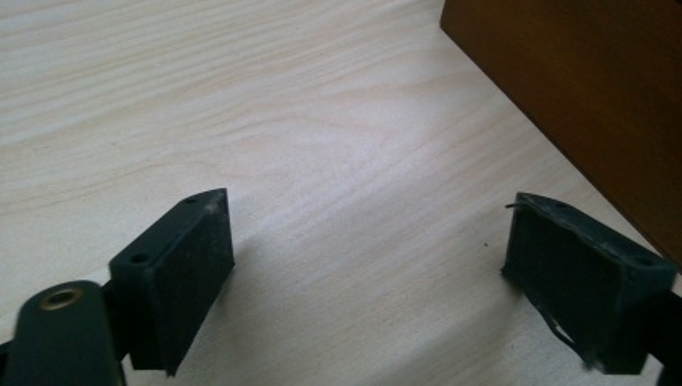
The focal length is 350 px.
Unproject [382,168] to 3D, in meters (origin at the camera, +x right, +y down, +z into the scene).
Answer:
(0.014, -0.008, 0.116)

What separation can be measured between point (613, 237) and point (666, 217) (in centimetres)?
4.9

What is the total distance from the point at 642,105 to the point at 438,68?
68 millimetres

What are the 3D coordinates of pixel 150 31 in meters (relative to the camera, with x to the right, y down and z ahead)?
(-0.082, -0.070, 0.150)

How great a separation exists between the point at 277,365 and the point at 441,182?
0.072 m

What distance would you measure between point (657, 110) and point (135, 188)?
15.0 centimetres

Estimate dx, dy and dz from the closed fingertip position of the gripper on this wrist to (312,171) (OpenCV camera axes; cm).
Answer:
(-1.9, -1.5, 0.2)

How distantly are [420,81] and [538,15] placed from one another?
0.043 meters

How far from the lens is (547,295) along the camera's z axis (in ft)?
0.250

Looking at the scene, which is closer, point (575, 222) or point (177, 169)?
point (575, 222)

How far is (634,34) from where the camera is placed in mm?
86

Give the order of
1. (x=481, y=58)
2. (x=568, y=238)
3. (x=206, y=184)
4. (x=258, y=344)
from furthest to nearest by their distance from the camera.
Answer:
(x=481, y=58)
(x=206, y=184)
(x=258, y=344)
(x=568, y=238)

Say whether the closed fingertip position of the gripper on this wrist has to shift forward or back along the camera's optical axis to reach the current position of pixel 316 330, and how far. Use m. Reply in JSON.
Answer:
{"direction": "back", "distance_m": 0.021}

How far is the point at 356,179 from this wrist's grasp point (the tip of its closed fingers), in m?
0.013

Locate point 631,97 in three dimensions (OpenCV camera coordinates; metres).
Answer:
(0.077, -0.025, 0.092)

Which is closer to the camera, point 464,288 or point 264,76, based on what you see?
point 464,288

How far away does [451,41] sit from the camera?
0.146m

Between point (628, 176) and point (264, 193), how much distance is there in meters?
0.109

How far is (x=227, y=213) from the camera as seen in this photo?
9.0cm

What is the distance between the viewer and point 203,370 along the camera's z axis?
8.8 centimetres

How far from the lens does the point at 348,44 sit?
0.146 meters

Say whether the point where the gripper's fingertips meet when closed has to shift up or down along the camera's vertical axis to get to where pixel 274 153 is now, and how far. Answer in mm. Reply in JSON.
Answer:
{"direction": "up", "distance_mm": 21}

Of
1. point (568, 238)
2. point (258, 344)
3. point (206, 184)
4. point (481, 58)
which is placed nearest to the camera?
point (568, 238)

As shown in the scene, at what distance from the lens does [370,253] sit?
0.336 ft

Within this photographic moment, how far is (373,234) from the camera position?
0.345 feet

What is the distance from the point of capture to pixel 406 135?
4.82 inches

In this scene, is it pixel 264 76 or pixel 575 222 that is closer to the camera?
pixel 575 222
